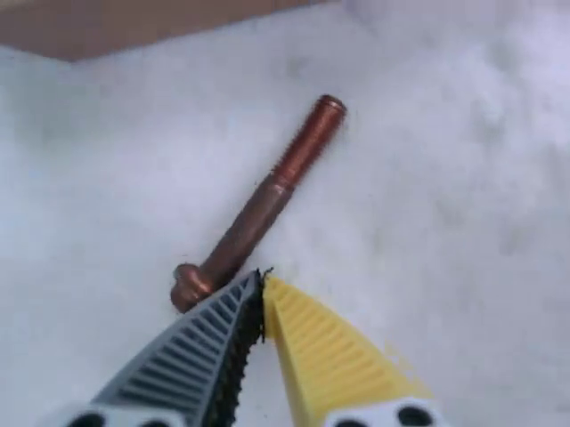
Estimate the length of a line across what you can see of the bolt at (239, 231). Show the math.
Actual size ≈ 8.8 cm
Edges: (176, 307), (344, 106)
Size in pixels = sqrt((344 - 176)^2 + (307 - 106)^2) = 262 px
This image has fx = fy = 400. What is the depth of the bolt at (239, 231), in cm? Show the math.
Depth = focal length * actual size / size in pixels = 400 * 8.8 / 262 = 13.4 cm
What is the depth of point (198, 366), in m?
0.091
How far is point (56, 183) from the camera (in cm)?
13.9
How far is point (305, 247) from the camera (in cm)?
14.4
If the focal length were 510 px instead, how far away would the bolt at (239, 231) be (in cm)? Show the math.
Depth = focal length * actual size / size in pixels = 510 * 8.8 / 262 = 17.1 cm
